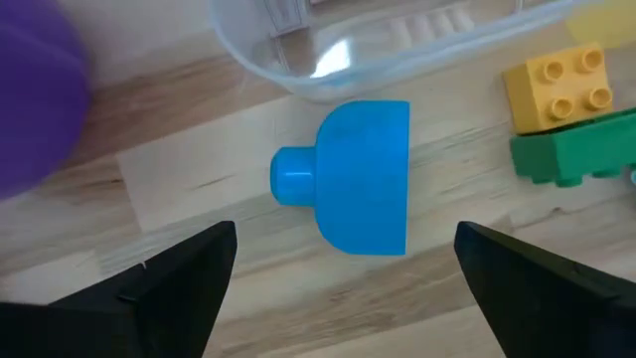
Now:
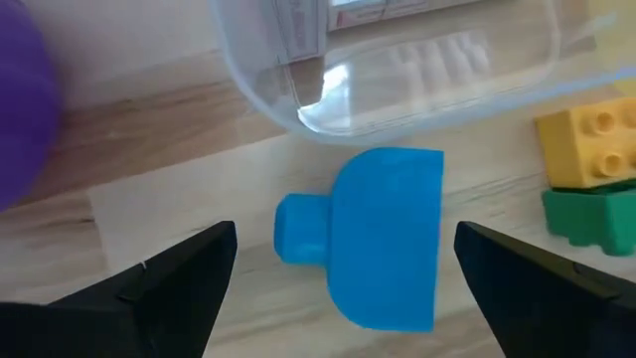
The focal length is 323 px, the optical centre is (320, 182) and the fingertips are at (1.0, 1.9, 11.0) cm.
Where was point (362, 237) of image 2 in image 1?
[342, 178]
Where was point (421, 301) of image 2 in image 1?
[393, 230]
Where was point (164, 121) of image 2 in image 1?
[174, 93]
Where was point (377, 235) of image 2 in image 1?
[354, 175]
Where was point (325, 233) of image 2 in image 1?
[312, 178]
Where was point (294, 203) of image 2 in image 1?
[286, 154]
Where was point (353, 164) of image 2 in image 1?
[332, 117]
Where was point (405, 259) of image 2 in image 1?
[379, 194]
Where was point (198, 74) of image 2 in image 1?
[199, 50]
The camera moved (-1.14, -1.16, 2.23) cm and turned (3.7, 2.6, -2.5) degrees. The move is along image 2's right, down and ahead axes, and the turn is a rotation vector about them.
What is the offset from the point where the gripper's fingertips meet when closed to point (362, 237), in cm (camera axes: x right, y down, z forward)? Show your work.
In image 1: (342, 178)
Lens distortion: small
Without the rotation = (342, 178) rotated by (-3.7, -2.6, 2.5) degrees = (327, 200)
Shift in y = 200 − 237 = -37 px
Pixels from centre = 200 − 182 = 18 px
Depth = (focal length × move down − pixels from centre × move ahead) ÷ shift = (323 × (-1.16) − 18 × 2.23) ÷ (-37) = (-374.68 − 40.14) ÷ (-37) = -414.82 ÷ (-37) = 11.2 cm
Right of the camera = (x − centre x) × depth ÷ focal length = (362 − 320) × 11.2 ÷ 323 = 1.5 cm
Down from the camera = (y − centre y) × depth ÷ focal length = (237 − 182) × 11.2 ÷ 323 = 1.9 cm
Offset = (right, down, depth) − fingertips = (1.5, 1.9, 11.2) − (1.0, 1.9, 11.0) = (0.5, 0.0, 0.2) cm
Is that point where the fingertips would close? yes
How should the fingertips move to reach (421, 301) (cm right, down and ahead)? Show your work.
In image 1: (393, 230)
Lens distortion: small
Without the rotation = (393, 230) rotated by (-3.7, -2.6, 2.5) degrees = (376, 254)
Shift in y = 254 − 301 = -47 px
Pixels from centre = 254 − 182 = 72 px
Depth = (focal length × move down − pixels from centre × move ahead) ÷ shift = (323 × (-1.16) − 72 × 2.23) ÷ (-47) = (-374.68 − 160.56) ÷ (-47) = -535.24 ÷ (-47) = 11.4 cm
Right of the camera = (x − centre x) × depth ÷ focal length = (421 − 320) × 11.4 ÷ 323 = 3.6 cm
Down from the camera = (y − centre y) × depth ÷ focal length = (301 − 182) × 11.4 ÷ 323 = 4.2 cm
Offset = (right, down, depth) − fingertips = (3.6, 4.2, 11.4) − (1.0, 1.9, 11.0) = (2.6, 2.3, 0.4) cm
Is that point where the fingertips would close? no
